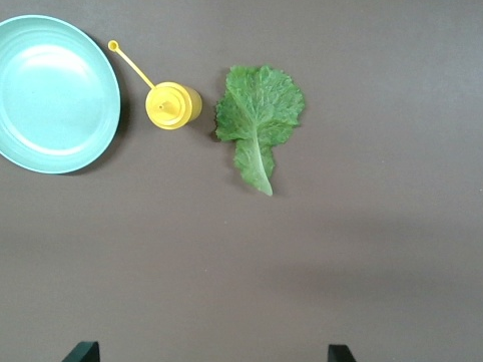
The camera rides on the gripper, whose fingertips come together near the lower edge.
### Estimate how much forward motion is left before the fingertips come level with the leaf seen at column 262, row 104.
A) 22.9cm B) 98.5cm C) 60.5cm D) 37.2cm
D

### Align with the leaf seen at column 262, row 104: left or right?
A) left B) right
B

